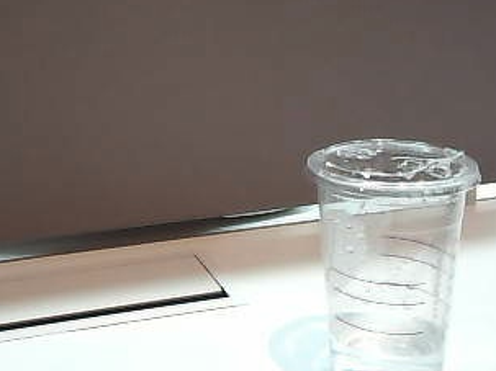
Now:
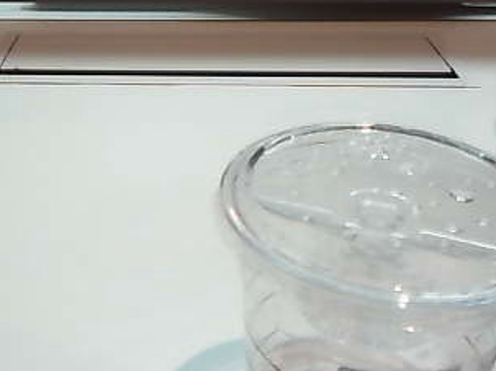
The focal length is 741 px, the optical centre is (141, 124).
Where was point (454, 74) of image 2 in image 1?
[224, 293]
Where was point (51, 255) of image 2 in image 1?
out of view
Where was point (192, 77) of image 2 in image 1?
out of view
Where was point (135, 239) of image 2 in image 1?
out of view
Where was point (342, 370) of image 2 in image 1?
out of view
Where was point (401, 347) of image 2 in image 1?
out of view
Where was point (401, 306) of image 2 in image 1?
out of view
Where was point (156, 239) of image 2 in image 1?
out of view
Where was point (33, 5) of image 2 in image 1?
out of view
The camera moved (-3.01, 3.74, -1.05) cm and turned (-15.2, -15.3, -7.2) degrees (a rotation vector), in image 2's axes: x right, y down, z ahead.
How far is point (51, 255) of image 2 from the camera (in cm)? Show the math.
Match in image 1: out of view, so can't triangulate
Depth: about 40.6 cm
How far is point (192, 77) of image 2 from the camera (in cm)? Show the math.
Match in image 1: out of view, so can't triangulate
Depth: about 62.3 cm
